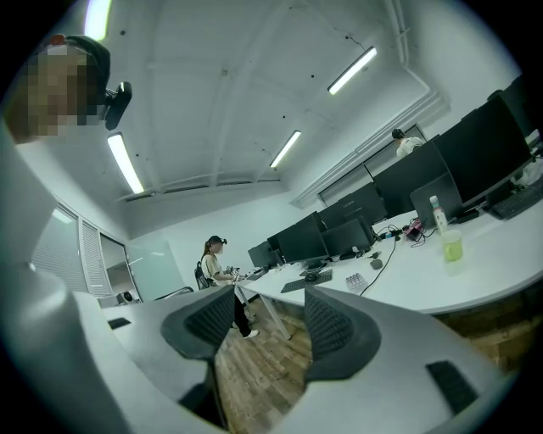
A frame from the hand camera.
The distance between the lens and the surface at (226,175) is 3.4 m.
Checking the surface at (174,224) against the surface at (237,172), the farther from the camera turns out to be the surface at (237,172).
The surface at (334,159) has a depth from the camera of 2.9 m.
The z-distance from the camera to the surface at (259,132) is 2.6 m.
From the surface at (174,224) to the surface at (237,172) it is 2.2 m.
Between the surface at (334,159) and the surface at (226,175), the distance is 3.0 m.
